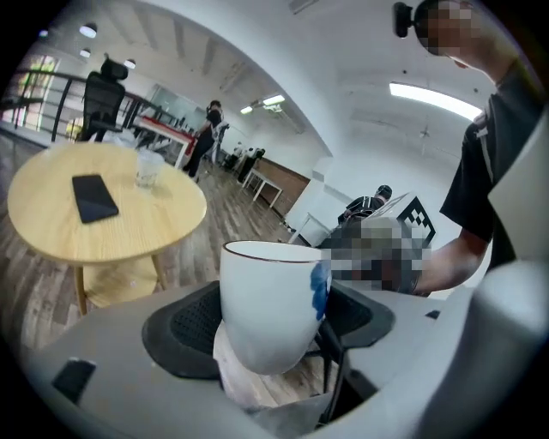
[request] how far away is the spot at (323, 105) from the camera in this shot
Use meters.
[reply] Roughly 2.034 m.
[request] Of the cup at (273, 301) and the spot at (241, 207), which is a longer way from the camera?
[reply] The spot at (241, 207), it's more distant.
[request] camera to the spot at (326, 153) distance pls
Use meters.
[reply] It's roughly 2.989 m from the lens.
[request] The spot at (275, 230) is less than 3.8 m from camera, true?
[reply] Yes.
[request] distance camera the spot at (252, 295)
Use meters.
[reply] It's 0.052 m away.
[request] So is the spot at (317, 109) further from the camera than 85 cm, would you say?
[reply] Yes.
